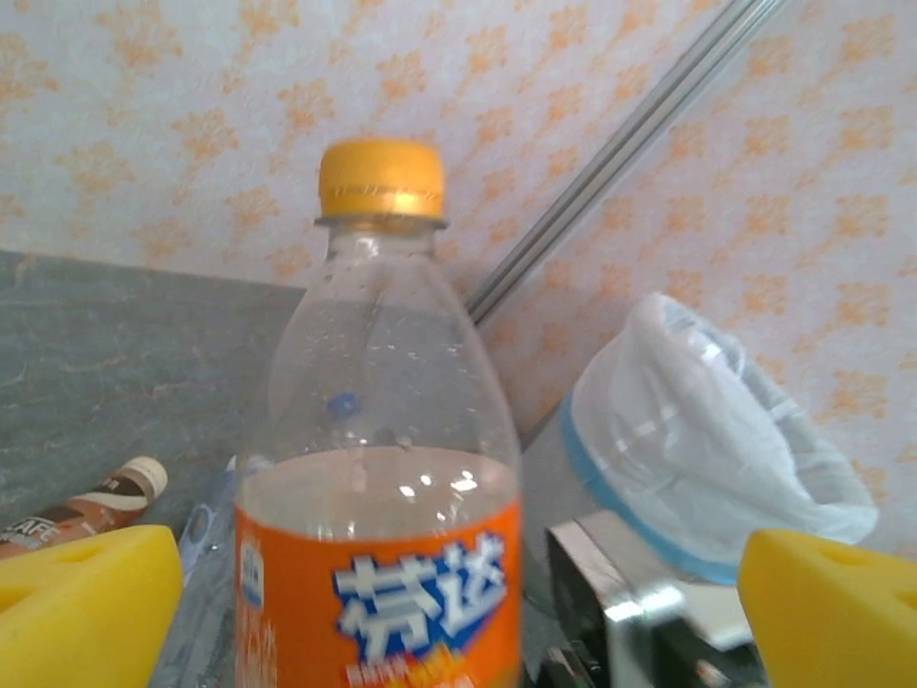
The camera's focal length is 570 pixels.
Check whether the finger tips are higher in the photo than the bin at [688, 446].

No.

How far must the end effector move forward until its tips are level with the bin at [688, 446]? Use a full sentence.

The approach-axis offset between the TCP and the bin at [688, 446] is 0.297 meters.

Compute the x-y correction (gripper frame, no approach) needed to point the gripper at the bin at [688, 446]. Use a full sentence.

In the gripper's own frame, pointing the fingers straight at the bin at [688, 446] calls for a shift of 0.181 meters to the right and 0.192 meters down.

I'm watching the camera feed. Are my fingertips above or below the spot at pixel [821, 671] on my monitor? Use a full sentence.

In the photo, the fingertips are above the spot at pixel [821, 671].

